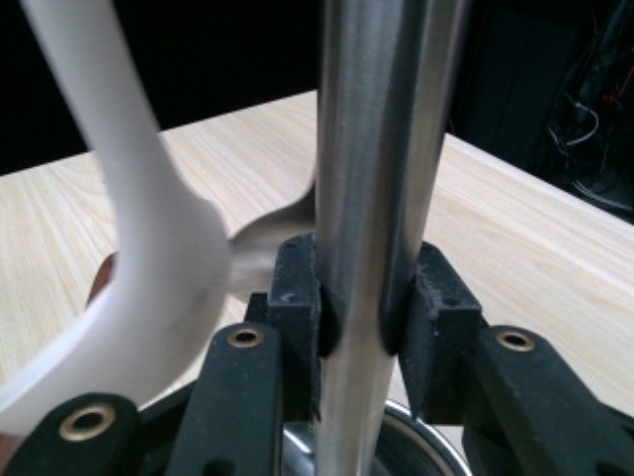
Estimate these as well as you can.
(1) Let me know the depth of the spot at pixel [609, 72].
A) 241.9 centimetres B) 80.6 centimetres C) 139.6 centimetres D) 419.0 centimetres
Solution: C) 139.6 centimetres
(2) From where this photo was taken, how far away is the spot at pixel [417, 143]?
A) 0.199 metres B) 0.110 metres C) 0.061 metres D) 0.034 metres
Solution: C) 0.061 metres
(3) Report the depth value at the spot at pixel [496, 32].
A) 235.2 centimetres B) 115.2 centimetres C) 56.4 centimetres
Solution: B) 115.2 centimetres
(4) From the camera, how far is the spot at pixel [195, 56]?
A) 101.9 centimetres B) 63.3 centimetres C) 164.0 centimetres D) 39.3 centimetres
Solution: A) 101.9 centimetres
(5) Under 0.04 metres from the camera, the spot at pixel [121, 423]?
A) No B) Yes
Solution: A) No
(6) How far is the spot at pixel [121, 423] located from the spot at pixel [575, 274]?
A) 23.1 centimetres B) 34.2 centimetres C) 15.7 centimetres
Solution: B) 34.2 centimetres
